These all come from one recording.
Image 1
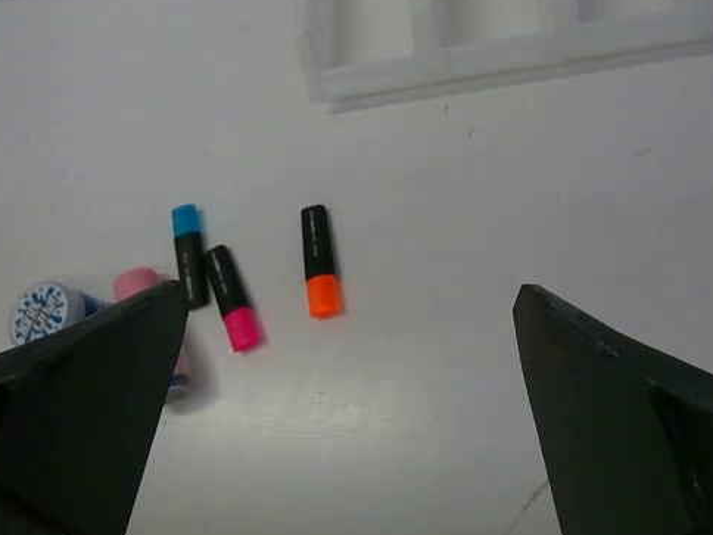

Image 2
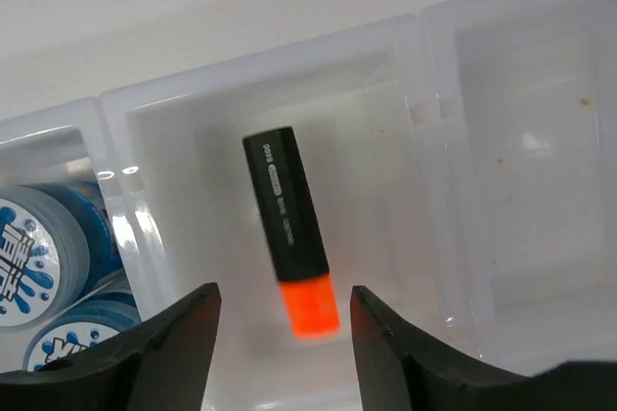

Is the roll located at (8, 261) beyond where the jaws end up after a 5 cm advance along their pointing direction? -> No
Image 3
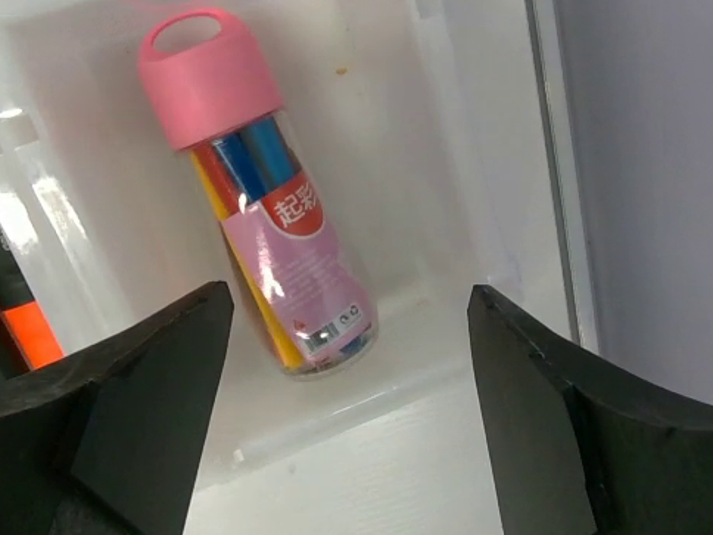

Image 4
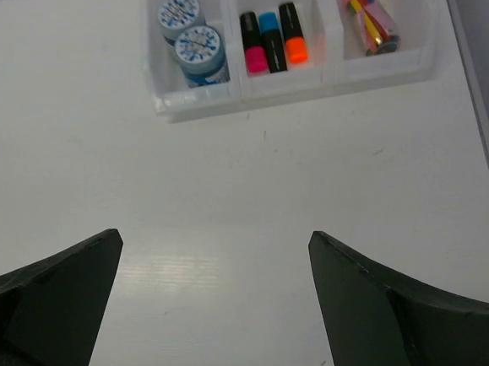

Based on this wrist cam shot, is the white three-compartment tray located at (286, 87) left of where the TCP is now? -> No
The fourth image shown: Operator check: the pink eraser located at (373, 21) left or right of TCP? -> Right
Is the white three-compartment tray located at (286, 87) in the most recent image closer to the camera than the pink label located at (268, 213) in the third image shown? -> No
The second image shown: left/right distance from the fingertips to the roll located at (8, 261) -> 11.9 cm to the left
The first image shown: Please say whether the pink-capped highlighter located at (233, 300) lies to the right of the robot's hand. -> No
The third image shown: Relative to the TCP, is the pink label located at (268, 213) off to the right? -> No
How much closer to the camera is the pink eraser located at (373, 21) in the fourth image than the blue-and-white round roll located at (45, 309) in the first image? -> 7.4 cm
